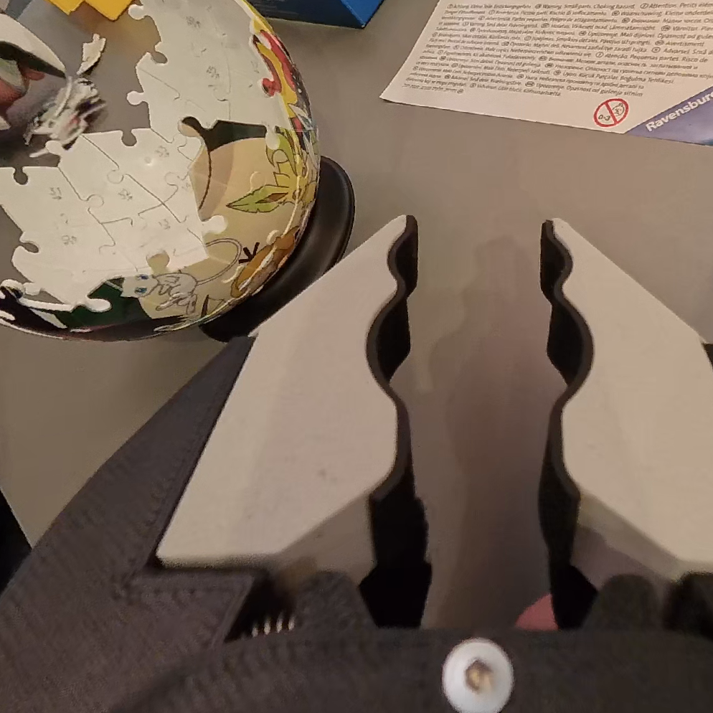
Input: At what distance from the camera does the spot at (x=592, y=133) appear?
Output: 0.177 m.
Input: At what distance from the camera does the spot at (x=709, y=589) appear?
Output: 0.058 m.
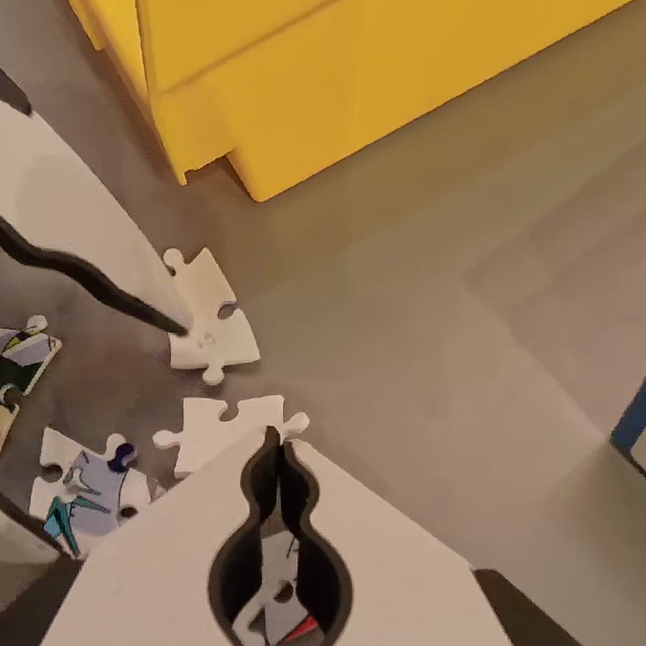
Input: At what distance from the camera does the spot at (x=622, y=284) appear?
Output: 0.185 m.
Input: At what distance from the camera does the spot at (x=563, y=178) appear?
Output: 0.205 m.
